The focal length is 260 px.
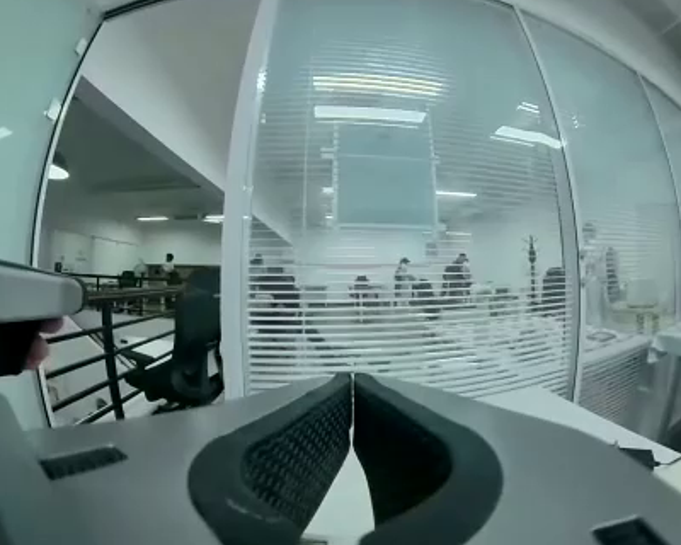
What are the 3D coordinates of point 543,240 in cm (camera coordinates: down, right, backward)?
(-9.2, 66.4, -70.0)

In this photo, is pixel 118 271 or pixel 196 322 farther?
pixel 118 271

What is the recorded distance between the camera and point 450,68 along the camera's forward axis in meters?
0.695

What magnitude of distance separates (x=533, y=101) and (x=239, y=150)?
1.057 m

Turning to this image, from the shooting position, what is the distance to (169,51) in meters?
1.548

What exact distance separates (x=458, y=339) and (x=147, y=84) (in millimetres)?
2525

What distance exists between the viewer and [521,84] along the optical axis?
69.8 centimetres

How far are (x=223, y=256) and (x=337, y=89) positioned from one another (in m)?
0.607

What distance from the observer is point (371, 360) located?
2.260 feet

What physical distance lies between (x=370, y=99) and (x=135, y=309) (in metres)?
6.340

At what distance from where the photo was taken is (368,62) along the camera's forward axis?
0.688m

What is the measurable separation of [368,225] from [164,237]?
5.843m

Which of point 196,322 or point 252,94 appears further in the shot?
point 196,322

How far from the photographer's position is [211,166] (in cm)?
269.2

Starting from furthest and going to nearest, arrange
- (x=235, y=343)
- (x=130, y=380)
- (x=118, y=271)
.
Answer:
(x=118, y=271) → (x=130, y=380) → (x=235, y=343)

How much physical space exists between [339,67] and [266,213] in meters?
0.539

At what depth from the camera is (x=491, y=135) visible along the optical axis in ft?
2.290

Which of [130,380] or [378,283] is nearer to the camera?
[378,283]

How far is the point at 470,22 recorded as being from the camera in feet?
2.285

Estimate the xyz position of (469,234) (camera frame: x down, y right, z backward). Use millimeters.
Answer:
(-109, 379, -701)

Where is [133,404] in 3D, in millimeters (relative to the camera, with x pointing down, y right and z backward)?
(1005, -1531, -1537)

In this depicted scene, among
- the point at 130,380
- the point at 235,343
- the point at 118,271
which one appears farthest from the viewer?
the point at 118,271

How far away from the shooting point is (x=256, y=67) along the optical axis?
0.656 metres
